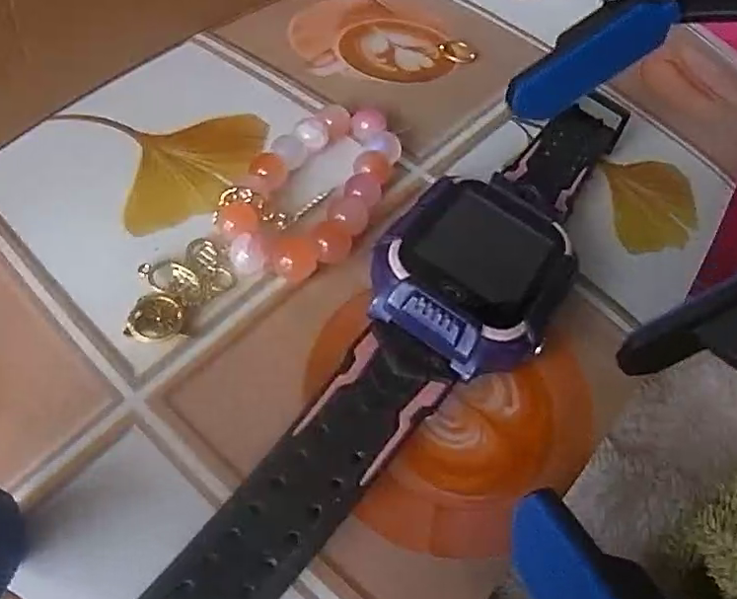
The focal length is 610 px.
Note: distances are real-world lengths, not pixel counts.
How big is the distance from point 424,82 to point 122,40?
98 millimetres

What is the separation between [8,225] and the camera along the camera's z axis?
13.9 centimetres

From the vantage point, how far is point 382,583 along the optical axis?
107 mm

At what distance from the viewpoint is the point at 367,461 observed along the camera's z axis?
0.114m

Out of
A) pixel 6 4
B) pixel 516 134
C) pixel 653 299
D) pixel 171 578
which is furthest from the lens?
pixel 516 134

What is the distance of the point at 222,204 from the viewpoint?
14.4 centimetres

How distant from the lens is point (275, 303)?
13.7 cm

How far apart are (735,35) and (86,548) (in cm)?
37.8

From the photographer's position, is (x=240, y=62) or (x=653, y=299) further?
(x=240, y=62)

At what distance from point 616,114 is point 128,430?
179 millimetres

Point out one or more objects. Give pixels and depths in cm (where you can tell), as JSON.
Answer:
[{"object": "tabletop", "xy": [82, 359], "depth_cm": 12.2}, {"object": "watch", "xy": [477, 251], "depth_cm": 13.5}, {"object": "bead bracelet", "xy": [329, 191]}]

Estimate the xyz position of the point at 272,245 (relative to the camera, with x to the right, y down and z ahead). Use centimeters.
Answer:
(-2.2, -1.3, 13.9)

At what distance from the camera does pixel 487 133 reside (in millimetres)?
182

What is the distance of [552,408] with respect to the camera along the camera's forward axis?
13.3 cm

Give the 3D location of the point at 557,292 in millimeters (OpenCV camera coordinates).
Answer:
(44, -2, 135)

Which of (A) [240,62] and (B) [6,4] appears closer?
(B) [6,4]

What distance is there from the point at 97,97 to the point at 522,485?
6.44 inches

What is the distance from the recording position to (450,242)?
135mm
